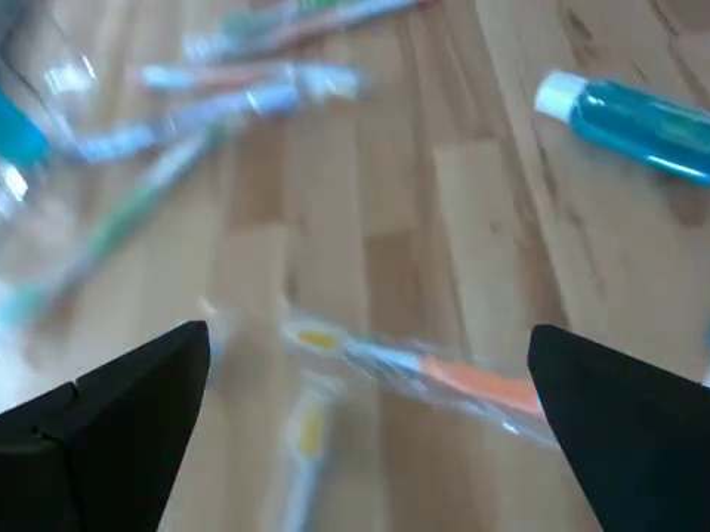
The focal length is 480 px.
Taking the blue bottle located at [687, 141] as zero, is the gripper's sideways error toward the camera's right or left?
left
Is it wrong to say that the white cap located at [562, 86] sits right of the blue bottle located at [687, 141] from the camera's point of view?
yes
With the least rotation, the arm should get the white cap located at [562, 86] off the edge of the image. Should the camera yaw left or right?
left
